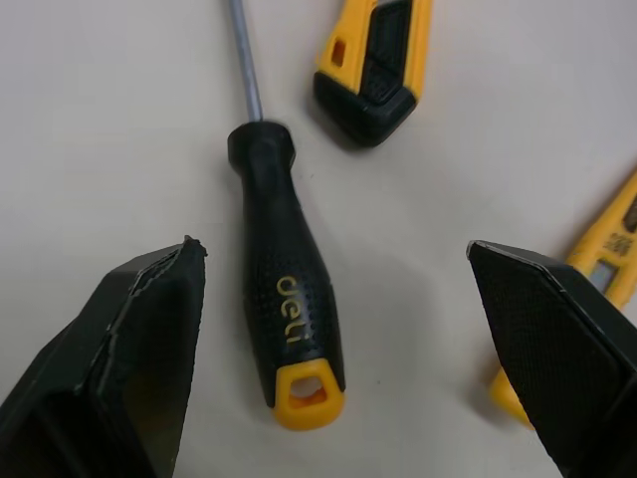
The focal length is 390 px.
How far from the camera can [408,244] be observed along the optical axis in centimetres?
12.9

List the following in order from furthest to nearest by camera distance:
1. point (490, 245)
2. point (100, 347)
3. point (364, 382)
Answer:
point (364, 382)
point (490, 245)
point (100, 347)

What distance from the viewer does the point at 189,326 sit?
8.5cm

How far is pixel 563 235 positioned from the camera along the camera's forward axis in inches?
5.10

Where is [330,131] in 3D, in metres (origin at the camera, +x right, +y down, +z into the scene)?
(0.004, -0.038, 0.138)

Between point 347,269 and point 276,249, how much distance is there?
28 millimetres

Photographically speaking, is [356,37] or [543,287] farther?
[356,37]

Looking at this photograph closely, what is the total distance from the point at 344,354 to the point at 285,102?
89 millimetres

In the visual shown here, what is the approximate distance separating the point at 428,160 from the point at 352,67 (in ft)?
0.133

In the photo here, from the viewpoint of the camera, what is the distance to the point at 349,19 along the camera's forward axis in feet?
0.441

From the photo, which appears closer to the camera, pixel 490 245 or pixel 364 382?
pixel 490 245

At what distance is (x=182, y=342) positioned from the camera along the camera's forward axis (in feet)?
0.259

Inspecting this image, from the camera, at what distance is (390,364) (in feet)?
0.394

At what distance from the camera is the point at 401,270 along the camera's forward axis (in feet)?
0.417

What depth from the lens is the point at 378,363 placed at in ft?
0.394

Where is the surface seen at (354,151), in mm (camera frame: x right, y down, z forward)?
(13, -30, 137)

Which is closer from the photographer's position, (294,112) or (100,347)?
(100,347)

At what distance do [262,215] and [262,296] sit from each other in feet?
0.078

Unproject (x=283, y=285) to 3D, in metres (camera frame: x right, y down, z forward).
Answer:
(-0.010, 0.013, 0.107)

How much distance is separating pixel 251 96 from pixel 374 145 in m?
0.047

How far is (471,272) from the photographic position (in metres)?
0.127

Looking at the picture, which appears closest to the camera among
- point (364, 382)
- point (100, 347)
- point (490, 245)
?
point (100, 347)

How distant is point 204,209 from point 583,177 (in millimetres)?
131
